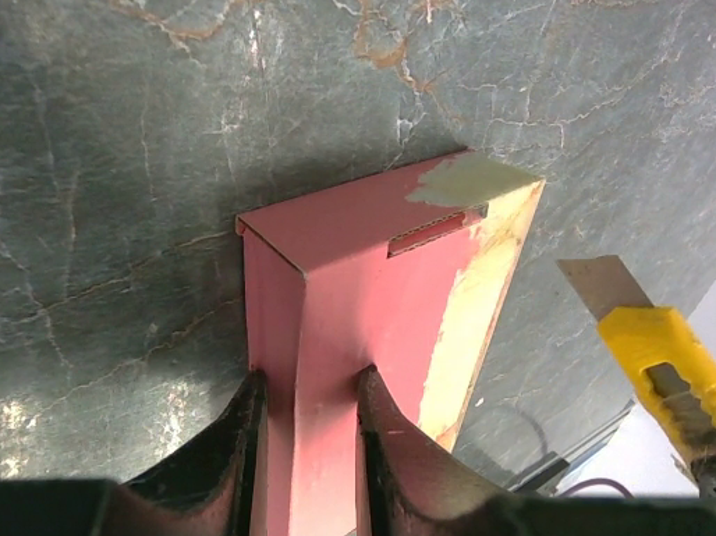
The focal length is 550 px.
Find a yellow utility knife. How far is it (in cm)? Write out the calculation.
Position in the image: (684, 390)
Edge pixels: (632, 383), (695, 337)
Size in the image = sqrt((695 - 632)**2 + (383 - 337)**2) = 78 px
Physical size ~ 2.1 cm
Depth = focal length * physical size / size in the image = 550 * 2.1 / 78 = 14.8 cm
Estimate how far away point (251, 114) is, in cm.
10.7
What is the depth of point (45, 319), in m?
0.10
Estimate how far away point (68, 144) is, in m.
0.09
